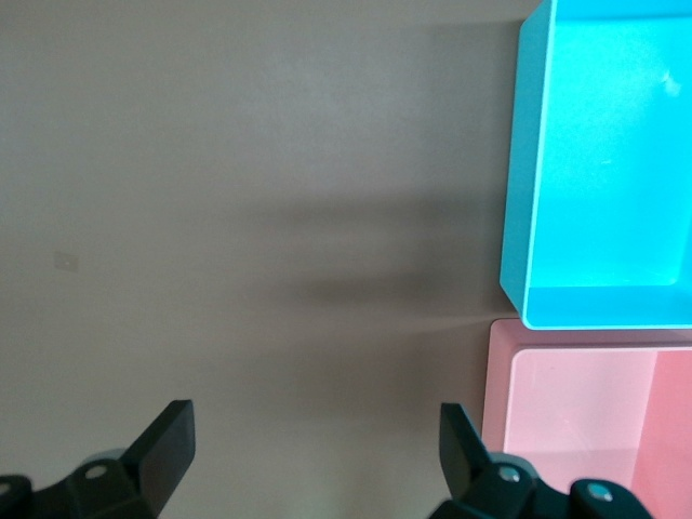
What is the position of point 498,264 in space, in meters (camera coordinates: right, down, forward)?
(0.184, 0.004, 0.512)

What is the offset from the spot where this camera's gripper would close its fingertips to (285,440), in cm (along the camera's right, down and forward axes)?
(-7.7, 19.2, 42.0)

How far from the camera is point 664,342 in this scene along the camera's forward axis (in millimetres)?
439

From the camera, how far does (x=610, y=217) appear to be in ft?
1.624

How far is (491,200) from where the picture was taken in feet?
1.609

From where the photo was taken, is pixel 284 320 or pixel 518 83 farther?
pixel 284 320

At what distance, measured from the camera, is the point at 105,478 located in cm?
10.4

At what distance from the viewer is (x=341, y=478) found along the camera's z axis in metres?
0.600

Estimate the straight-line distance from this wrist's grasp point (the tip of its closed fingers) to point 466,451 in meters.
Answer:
0.065

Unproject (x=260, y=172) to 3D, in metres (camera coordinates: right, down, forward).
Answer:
(-0.103, -0.103, 0.484)

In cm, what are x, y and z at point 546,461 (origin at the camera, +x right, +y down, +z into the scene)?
(28.2, 28.5, 59.0)

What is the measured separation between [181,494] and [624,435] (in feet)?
2.102

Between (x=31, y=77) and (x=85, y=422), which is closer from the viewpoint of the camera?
(x=31, y=77)

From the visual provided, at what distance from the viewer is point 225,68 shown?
453 millimetres

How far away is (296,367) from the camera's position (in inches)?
21.73

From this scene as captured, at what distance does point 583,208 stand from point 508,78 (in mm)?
176

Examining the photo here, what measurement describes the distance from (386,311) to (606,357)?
0.297 meters

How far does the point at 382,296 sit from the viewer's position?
1.719 ft

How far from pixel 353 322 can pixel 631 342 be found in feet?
1.016

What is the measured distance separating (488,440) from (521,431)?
62 millimetres

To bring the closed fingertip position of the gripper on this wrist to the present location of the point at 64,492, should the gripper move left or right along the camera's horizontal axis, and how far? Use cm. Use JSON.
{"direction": "left", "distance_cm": 6.0}

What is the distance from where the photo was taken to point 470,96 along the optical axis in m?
0.459

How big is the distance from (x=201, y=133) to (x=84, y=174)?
0.150 metres

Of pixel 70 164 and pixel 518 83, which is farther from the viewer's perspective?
pixel 70 164

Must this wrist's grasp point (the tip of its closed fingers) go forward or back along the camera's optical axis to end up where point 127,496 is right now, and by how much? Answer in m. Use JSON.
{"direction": "back", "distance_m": 0.066}
